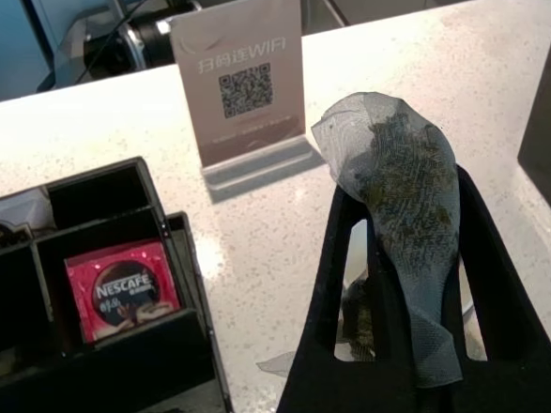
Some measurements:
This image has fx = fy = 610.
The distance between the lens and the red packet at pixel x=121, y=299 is 0.431 metres.
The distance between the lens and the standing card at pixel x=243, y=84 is 0.508 metres.
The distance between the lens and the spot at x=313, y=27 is 1.632 metres.
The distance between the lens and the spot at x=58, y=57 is 1.783 metres.
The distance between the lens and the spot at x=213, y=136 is 0.534 metres.
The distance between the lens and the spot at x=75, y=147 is 0.592 metres.
